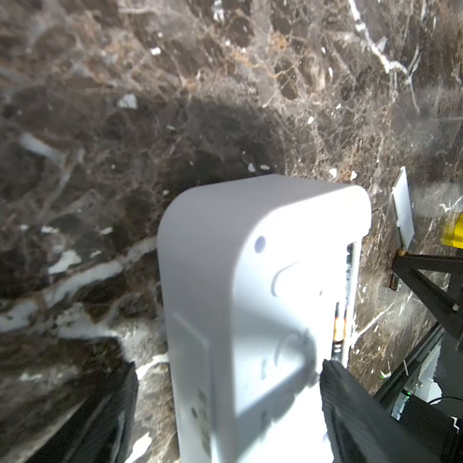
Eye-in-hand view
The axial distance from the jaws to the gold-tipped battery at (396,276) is 17 cm.
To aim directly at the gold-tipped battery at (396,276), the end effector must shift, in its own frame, down.
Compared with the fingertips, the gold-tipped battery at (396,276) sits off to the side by 19 cm to the right.
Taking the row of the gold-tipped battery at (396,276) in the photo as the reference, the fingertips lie below it.
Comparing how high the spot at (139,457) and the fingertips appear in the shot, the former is lower.
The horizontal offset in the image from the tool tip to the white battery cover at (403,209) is 18 cm to the right.
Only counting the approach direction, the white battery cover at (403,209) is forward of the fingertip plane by 18 cm.
